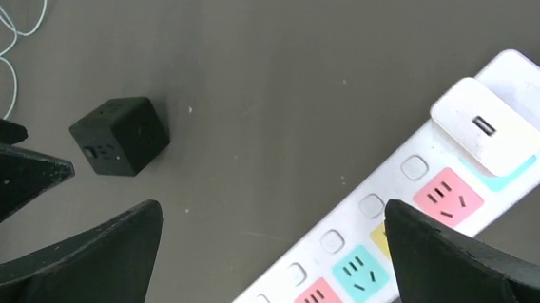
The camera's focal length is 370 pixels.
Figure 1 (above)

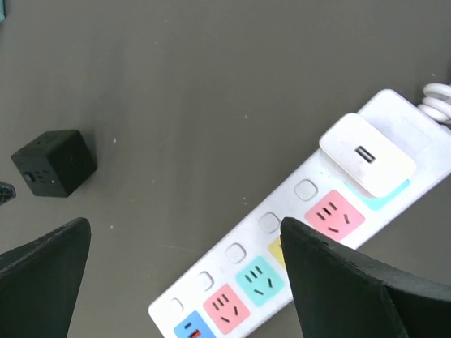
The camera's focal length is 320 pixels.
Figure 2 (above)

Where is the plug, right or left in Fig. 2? right
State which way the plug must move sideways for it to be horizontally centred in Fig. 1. left
